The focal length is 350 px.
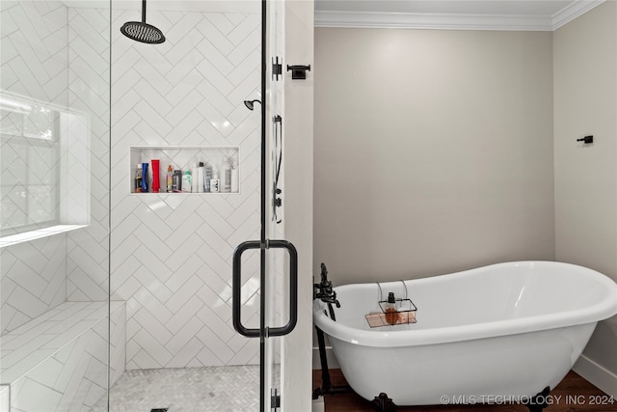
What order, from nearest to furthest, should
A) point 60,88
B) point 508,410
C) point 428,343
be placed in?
point 60,88 < point 428,343 < point 508,410

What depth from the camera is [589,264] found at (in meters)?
2.23

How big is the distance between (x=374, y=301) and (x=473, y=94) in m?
1.61

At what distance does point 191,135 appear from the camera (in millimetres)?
2322

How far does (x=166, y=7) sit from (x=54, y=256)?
78.7 inches

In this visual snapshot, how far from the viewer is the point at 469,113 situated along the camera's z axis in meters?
2.48

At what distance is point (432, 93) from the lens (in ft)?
8.09

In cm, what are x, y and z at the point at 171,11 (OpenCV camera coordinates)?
(-90, -127, 228)

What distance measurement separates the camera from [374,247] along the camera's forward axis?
2.45 meters

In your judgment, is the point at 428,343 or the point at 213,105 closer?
the point at 428,343

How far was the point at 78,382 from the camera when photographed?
1.03 metres

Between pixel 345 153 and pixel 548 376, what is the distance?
1673mm

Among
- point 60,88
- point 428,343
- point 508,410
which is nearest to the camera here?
point 60,88

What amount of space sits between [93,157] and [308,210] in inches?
33.7

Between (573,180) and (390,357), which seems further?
(573,180)

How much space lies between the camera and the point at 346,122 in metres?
2.42

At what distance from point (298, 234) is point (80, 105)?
3.01ft

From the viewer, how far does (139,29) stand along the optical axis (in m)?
1.75

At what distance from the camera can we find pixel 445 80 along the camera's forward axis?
2467mm

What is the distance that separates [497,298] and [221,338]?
1.87m

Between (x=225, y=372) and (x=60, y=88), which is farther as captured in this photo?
(x=225, y=372)

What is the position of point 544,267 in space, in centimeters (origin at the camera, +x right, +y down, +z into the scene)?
(155, 41, 230)

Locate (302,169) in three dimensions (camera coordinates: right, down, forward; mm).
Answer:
(-28, -162, 1545)
